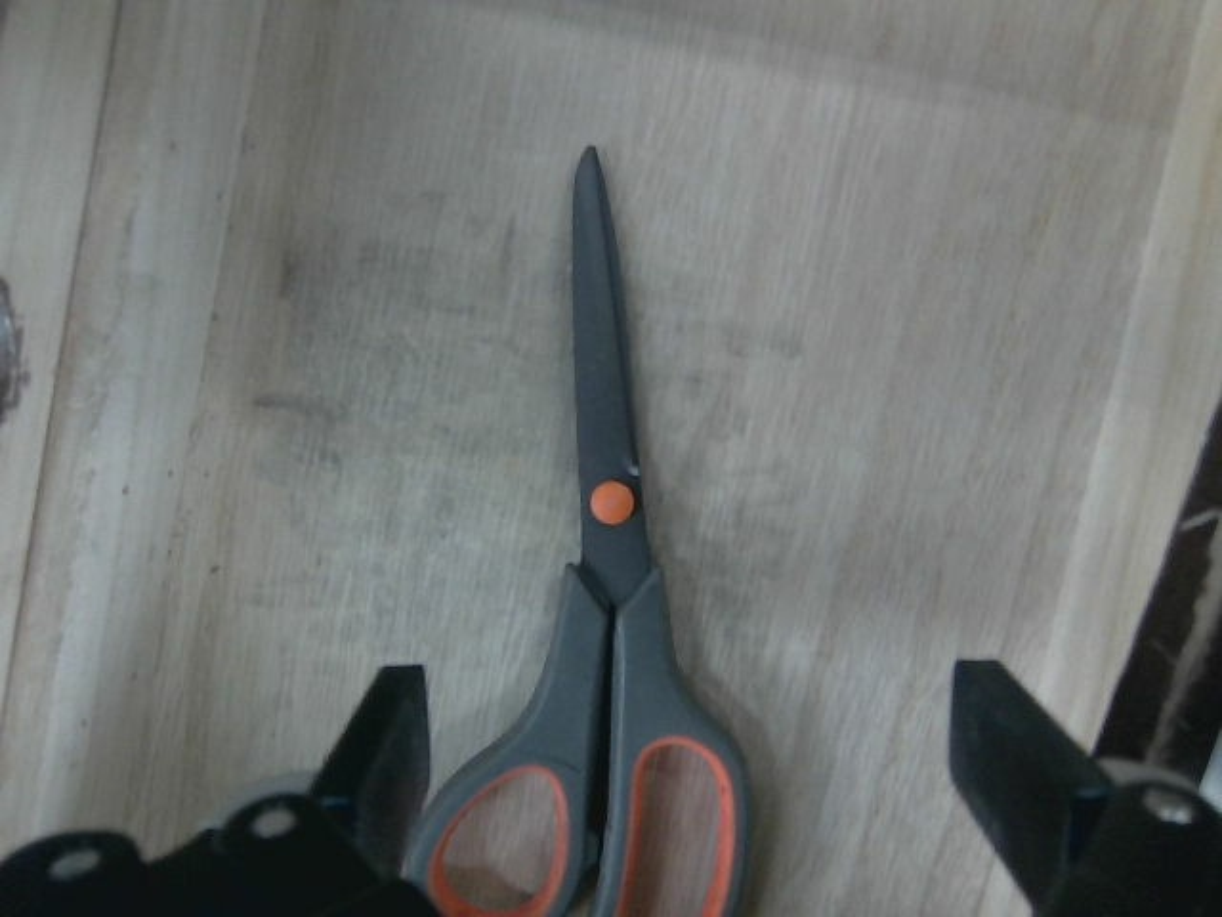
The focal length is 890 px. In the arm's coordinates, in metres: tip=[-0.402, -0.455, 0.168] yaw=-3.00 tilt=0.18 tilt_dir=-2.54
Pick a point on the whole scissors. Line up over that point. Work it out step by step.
Whole scissors: pixel (592, 726)
Going straight down, the gripper lands at: (652, 606)
Error right in the image: about -0.014 m
Error up in the image: about -0.027 m
Image right, in the arm's axes = (cos(yaw), sin(yaw)) = (cos(-3.00), sin(-3.00)) = (-0.990, -0.141)
Image up, in the arm's axes = (-sin(yaw), cos(yaw)) = (0.141, -0.990)
Move = error right * image right + error up * image up = -0.014 * (-0.990, -0.141) + (-0.027) * (0.141, -0.990) = (0.010, 0.029) m
New position = tip + move = (-0.402, -0.455) + (0.010, 0.029) = (-0.392, -0.426) m
Distance to move = sqrt(0.010^2 + 0.029^2) = 0.031 m
Already lined up (within 0.02 m)? 0.031 >= 0.02, so no
